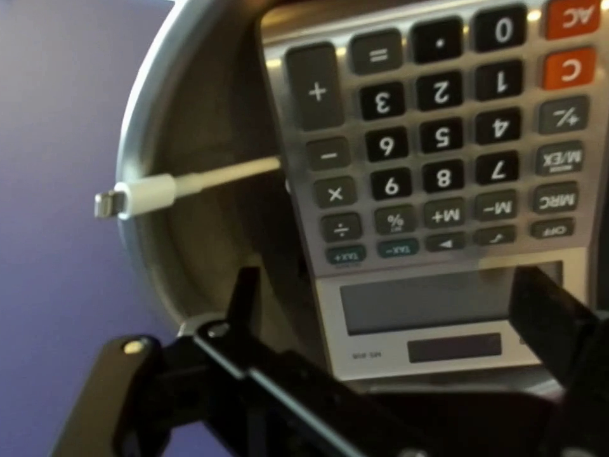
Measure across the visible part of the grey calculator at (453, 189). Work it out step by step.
Real span ~ 10.3 cm
Endpoints: (290, 189), (602, 189)
Span in the image = 602 - 290 = 312 px
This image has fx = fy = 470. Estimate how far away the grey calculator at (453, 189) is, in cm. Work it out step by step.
Distance = focal length * real span / span in the image = 470 * 10.3 / 312 = 15.5 cm
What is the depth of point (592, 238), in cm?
16.4
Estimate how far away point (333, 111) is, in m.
0.143
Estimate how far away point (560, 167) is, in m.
0.151
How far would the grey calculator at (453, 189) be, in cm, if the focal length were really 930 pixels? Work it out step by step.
Distance = focal length * real span / span in the image = 930 * 10.3 / 312 = 30.7 cm
